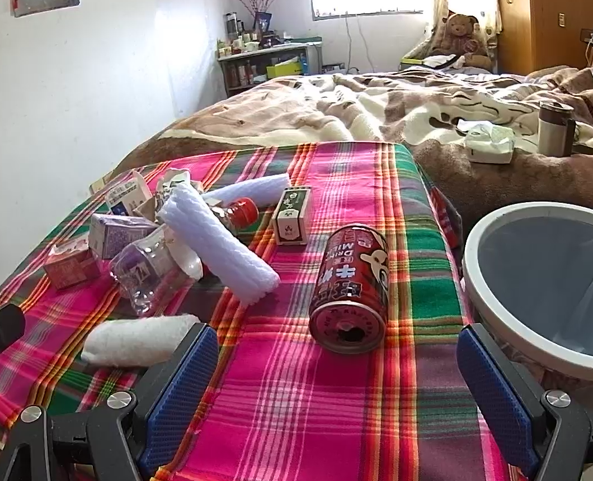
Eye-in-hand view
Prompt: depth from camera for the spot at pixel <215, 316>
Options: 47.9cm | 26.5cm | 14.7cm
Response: 26.5cm

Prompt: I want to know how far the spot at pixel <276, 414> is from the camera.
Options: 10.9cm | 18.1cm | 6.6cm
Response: 18.1cm

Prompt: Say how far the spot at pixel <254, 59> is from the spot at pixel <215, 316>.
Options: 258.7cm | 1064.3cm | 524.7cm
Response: 258.7cm

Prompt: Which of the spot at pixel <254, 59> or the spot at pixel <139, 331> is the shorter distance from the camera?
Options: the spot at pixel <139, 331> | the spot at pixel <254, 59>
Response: the spot at pixel <139, 331>

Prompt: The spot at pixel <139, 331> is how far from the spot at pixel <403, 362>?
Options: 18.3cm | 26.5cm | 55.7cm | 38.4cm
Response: 18.3cm

